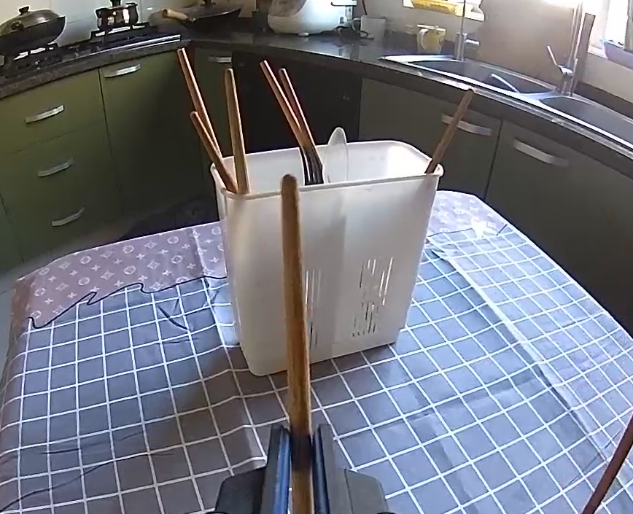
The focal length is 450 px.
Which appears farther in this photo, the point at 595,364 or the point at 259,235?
the point at 595,364

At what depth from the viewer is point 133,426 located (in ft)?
0.965

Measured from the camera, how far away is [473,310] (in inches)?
16.40

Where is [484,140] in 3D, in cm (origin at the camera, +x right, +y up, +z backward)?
(36.9, 26.7, -92.6)

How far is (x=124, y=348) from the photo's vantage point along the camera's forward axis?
1.183 feet

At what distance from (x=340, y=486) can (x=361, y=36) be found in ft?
5.784

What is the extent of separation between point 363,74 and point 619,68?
0.794 m

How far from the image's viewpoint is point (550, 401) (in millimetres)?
325

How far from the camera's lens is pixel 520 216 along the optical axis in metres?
0.925

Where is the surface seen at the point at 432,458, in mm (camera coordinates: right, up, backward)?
(83, -138, -284)

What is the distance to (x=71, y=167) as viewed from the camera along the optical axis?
5.023 feet

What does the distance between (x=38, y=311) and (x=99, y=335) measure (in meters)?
0.092

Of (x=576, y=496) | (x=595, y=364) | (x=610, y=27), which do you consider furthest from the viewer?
(x=610, y=27)

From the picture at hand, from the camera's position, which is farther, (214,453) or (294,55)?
(294,55)

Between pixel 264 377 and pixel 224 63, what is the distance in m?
1.477

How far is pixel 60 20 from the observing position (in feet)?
4.548

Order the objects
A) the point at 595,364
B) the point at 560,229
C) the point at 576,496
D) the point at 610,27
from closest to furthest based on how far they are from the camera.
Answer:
the point at 576,496 < the point at 595,364 < the point at 560,229 < the point at 610,27

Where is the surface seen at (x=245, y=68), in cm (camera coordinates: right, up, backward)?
(-23.8, 66.9, -146.4)

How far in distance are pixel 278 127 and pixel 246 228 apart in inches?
50.45

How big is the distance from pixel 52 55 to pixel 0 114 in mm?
407

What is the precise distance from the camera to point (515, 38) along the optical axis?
4.008 ft

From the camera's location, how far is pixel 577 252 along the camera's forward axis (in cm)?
83.7

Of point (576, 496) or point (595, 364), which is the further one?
point (595, 364)
